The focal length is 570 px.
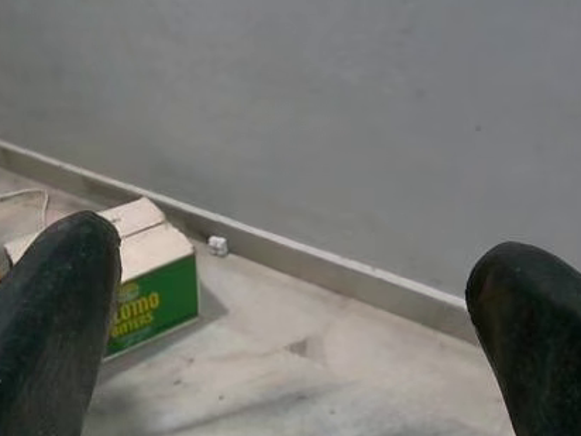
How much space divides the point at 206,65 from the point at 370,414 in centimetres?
64.2

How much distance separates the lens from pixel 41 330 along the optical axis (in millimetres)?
65

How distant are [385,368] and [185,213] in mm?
519

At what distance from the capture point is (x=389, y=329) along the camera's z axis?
1.07m

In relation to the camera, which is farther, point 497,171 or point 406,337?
point 406,337

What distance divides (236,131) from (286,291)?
329 millimetres

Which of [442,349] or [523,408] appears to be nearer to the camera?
[523,408]

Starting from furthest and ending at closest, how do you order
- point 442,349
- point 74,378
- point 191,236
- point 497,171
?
point 191,236 > point 442,349 > point 497,171 > point 74,378

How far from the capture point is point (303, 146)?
3.222 feet

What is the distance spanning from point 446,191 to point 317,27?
31.8 centimetres

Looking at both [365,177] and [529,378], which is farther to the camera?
[365,177]

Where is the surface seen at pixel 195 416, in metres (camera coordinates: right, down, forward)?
(-0.156, 0.328, 0.921)

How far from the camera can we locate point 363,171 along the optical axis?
0.96 metres

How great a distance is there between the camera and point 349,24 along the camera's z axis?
2.783 feet

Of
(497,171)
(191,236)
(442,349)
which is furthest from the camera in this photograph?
(191,236)

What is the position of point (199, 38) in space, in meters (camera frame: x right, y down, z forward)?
(-0.150, -0.293, 0.953)

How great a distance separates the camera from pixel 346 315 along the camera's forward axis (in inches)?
42.98

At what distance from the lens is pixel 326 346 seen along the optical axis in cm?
103.5

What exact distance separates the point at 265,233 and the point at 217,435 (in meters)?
0.41

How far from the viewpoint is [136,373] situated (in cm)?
98.0

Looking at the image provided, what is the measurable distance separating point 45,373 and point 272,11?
2.875 feet

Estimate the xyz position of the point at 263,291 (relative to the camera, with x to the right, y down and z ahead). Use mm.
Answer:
(-55, 147, 1134)

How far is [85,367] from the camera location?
0.264 ft
